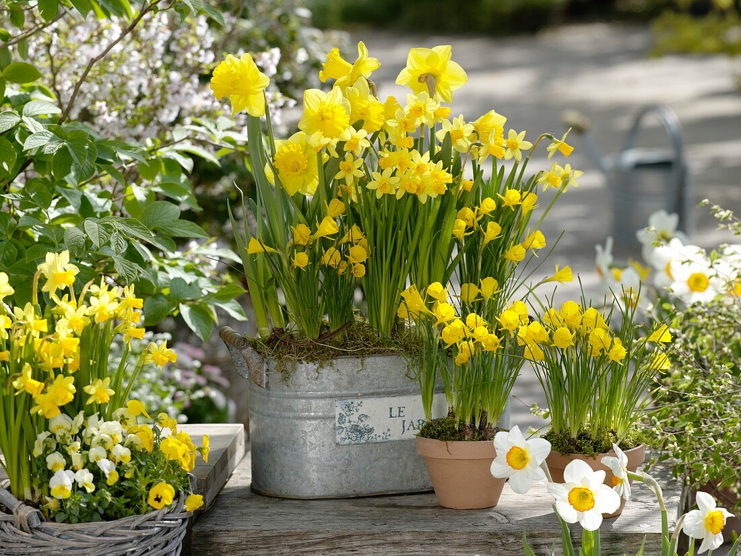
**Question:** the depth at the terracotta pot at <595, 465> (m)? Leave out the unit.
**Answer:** 1.60

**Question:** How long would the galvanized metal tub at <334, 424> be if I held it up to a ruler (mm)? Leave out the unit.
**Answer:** 335

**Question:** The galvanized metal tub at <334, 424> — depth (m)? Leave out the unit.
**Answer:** 1.67

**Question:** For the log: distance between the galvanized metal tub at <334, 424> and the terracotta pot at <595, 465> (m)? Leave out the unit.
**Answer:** 0.33

